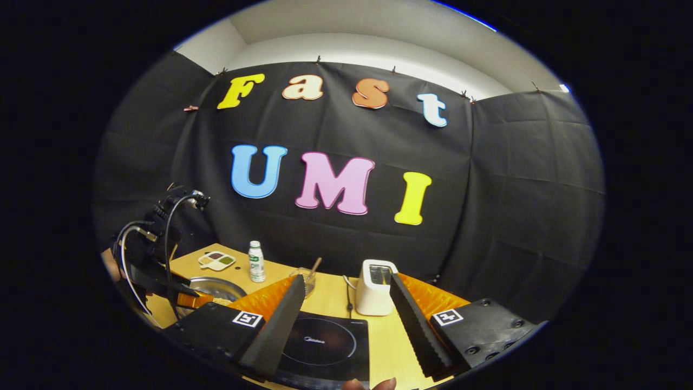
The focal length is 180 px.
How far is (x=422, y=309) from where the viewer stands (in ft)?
0.259

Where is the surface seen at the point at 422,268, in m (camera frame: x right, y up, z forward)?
(0.458, -0.483, 0.910)

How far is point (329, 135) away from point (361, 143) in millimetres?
169

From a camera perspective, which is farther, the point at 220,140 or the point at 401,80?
the point at 401,80

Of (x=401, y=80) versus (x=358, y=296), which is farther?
(x=401, y=80)

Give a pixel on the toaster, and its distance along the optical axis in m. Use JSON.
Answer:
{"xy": [374, 287], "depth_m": 0.450}

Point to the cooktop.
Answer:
[322,346]

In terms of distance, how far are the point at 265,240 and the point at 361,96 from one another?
108.1cm

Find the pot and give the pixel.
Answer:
(216,288)

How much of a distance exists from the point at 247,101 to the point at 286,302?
113.4cm

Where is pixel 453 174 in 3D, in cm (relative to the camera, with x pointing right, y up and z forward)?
(62.0, 16.5, 87.2)

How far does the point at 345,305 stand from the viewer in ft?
1.726

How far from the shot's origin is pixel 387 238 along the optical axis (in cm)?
89.0

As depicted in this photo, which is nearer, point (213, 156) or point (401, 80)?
point (213, 156)

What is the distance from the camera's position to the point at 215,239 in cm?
81.1

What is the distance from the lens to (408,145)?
0.857 metres

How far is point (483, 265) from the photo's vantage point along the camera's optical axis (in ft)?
2.167

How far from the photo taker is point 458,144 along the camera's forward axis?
86.1cm

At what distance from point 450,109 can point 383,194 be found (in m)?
0.810

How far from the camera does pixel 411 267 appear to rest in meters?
0.907
